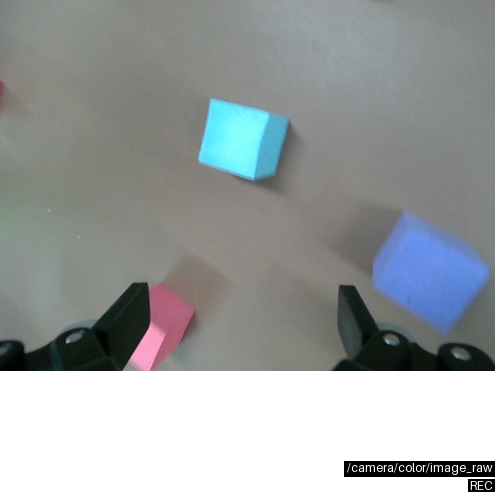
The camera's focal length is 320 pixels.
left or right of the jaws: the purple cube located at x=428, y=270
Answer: Should be right.
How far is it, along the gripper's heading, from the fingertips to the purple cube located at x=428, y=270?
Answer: The purple cube located at x=428, y=270: 0.073 m.
